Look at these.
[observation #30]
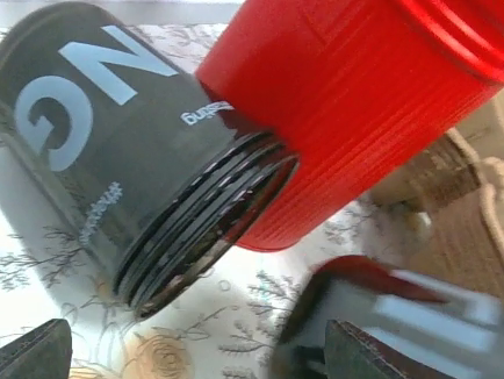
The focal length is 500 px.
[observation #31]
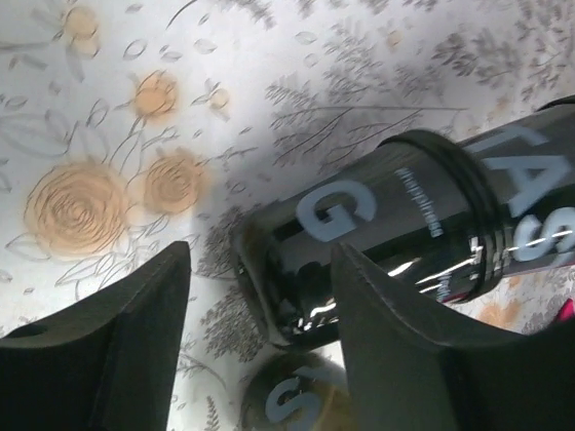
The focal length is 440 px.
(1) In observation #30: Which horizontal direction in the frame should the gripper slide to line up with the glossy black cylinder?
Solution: Left.
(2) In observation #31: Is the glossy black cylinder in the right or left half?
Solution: Right.
